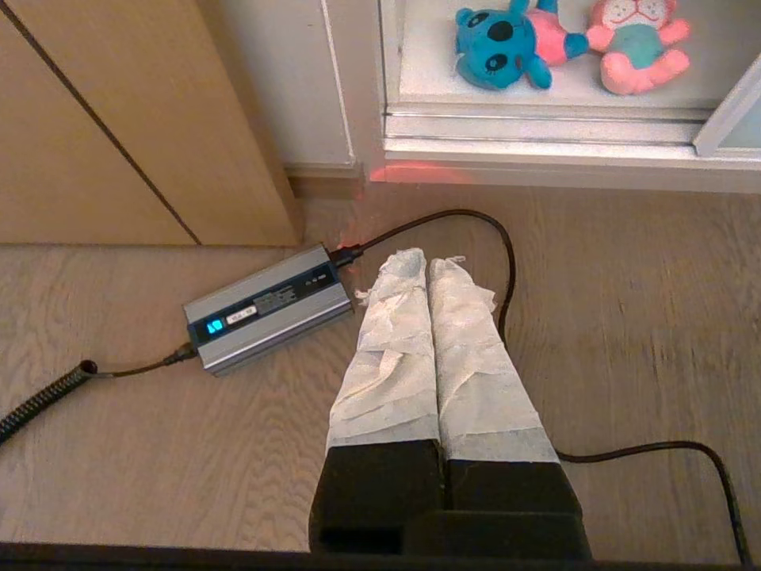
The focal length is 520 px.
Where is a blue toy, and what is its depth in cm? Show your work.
Position in the image: (514, 40)
Endpoints: (456, 45), (588, 43)
Apparent size = sqrt((588 - 456)^2 + (45 - 43)^2) = 132 px
Physical size: about 20.0 cm
Depth = focal length * physical size / apparent size = 520 * 20.0 / 132 = 78.8 cm
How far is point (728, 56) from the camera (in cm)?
81.8
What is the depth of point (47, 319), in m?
0.825
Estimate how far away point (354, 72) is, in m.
0.653
